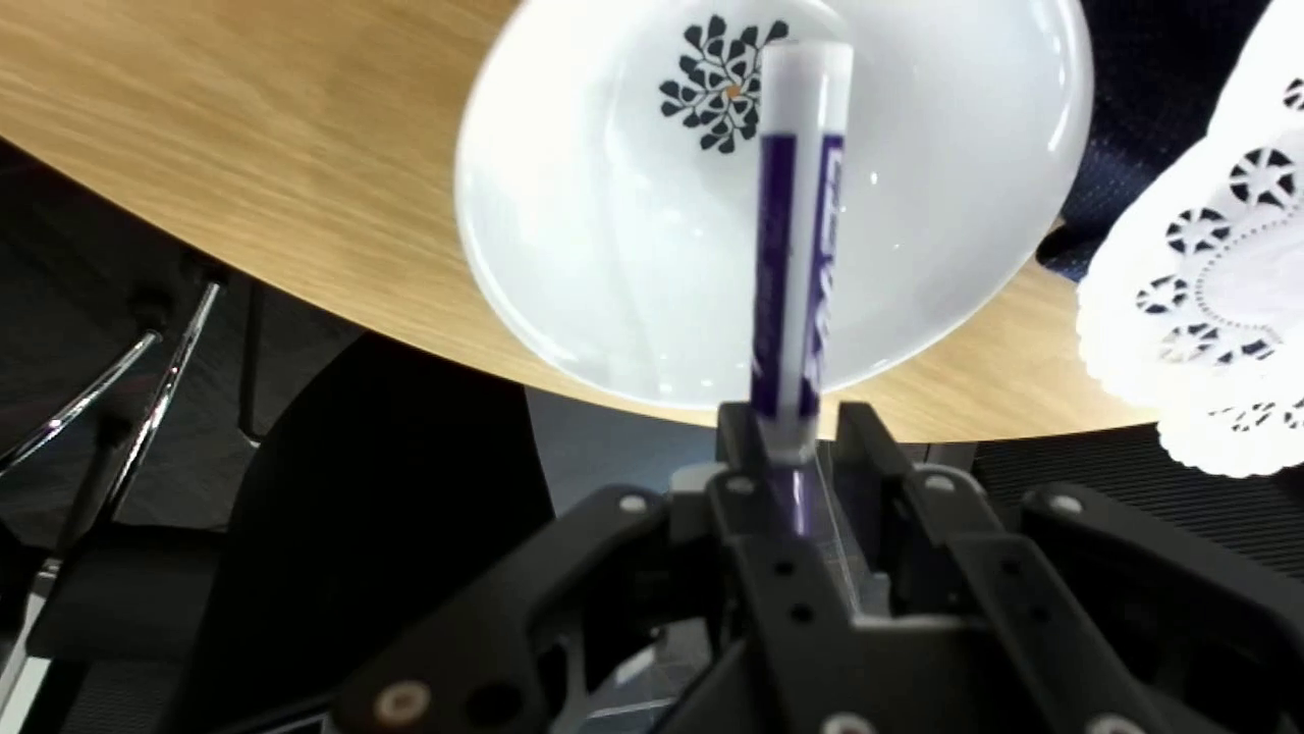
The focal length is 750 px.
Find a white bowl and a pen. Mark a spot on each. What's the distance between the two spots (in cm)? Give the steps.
White bowl: pixel (610, 255), depth ≈ 21.6 cm
Pen: pixel (789, 255), depth ≈ 14.0 cm
Gap in the image plane ≈ 4.0 cm
Depth gap = 21.6 - 14.0 = 7.6 cm
Distance = √(gap in the image plane² + depth gap²) = √(4.0² + 7.6²) = 8.6 cm
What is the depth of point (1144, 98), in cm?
17.9
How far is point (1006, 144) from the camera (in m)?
0.182
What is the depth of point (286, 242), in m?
0.246
